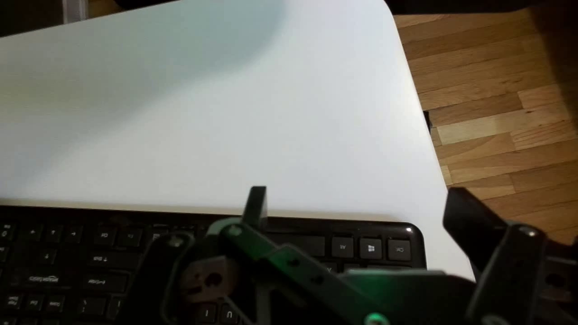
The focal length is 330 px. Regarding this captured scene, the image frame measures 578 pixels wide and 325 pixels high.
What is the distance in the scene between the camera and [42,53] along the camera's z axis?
1.208 ft

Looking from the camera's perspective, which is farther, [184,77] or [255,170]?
[184,77]

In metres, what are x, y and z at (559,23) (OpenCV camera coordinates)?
(0.886, -0.463, 1.095)

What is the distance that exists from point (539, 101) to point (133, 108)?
117.6cm

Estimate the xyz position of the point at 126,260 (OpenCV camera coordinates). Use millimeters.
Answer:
(-144, 84, 290)

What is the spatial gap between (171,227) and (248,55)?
0.192 m

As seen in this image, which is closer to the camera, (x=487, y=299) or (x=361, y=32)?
(x=487, y=299)

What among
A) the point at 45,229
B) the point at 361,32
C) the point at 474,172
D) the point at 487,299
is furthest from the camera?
the point at 474,172

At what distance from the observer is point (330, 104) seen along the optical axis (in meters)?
0.334

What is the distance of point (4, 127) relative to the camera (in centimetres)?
35.1

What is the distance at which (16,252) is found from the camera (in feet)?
0.980

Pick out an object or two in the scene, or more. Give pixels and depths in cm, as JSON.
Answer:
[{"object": "Ctrl key", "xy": [398, 250], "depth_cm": 27.8}]

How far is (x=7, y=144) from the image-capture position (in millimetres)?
346

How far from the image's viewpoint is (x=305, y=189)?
31.4 centimetres

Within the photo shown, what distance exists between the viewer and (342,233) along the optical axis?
0.944 feet

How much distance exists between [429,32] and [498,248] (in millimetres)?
1193

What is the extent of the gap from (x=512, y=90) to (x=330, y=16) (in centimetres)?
96.4

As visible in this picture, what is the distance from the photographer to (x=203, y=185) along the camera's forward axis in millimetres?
322
